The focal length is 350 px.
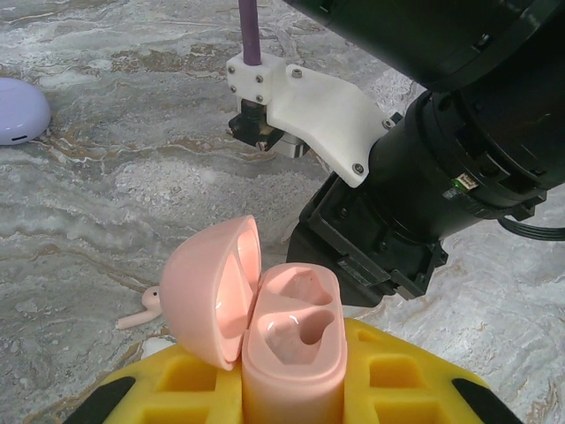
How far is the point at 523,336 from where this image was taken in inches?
10.93

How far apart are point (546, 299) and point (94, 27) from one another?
0.47 meters

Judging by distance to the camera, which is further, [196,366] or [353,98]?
[353,98]

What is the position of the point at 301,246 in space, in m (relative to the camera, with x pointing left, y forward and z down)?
(-0.008, 0.181, 0.017)

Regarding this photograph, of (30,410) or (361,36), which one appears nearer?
(361,36)

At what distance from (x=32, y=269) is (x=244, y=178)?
0.15m

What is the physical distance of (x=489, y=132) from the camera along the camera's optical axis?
11.5 centimetres

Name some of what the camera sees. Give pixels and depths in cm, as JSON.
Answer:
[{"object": "marble table", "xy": [133, 176], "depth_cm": 24.6}, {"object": "pink charging case", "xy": [293, 341], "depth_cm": 7.3}, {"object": "lilac disc", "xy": [18, 110], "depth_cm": 22.5}, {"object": "pale pink earbud", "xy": [153, 310], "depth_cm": 20.7}]

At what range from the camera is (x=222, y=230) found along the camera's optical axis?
0.08m

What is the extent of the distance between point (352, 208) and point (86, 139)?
204 mm

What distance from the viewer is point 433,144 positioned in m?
0.13

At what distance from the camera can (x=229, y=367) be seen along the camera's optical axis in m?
0.06

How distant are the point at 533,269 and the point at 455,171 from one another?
0.26 metres

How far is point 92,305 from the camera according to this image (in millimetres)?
200

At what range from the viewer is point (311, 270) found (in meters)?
0.09

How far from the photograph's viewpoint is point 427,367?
0.211 feet

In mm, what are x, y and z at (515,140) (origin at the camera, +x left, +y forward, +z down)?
(-74, 111, -23)

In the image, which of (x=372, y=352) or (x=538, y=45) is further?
(x=538, y=45)
